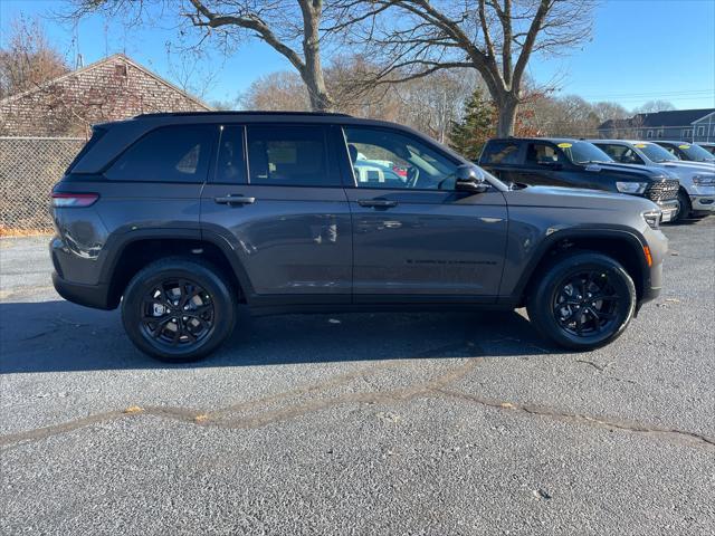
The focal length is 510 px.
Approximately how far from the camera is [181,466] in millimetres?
2734

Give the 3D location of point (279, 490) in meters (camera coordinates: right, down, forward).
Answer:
(-0.38, 1.09, 2.53)

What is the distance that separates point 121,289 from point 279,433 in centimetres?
201

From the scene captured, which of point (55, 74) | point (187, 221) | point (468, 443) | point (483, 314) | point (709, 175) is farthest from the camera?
point (55, 74)

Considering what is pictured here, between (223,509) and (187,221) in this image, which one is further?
(187,221)

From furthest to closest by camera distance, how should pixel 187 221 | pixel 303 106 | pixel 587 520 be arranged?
pixel 303 106
pixel 187 221
pixel 587 520

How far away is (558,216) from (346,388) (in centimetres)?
211

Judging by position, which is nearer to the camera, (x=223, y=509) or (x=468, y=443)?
(x=223, y=509)

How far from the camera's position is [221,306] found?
401 cm

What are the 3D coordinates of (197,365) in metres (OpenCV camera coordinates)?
(-1.26, 0.77, 4.06)

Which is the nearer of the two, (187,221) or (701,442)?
(701,442)

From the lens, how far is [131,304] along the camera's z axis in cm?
394

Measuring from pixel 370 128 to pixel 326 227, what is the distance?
0.90 metres

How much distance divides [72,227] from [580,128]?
189ft

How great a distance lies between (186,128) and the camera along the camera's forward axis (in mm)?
4023

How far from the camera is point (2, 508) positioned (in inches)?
95.0

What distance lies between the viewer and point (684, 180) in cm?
1161

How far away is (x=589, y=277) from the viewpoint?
4211 millimetres

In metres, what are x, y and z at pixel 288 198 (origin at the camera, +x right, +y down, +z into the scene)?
(-0.52, -0.53, 3.91)

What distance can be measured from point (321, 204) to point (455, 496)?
226 cm

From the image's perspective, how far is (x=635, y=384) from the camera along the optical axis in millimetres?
3650

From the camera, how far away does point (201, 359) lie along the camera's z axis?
4.13 m

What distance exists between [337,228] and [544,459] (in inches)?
83.3
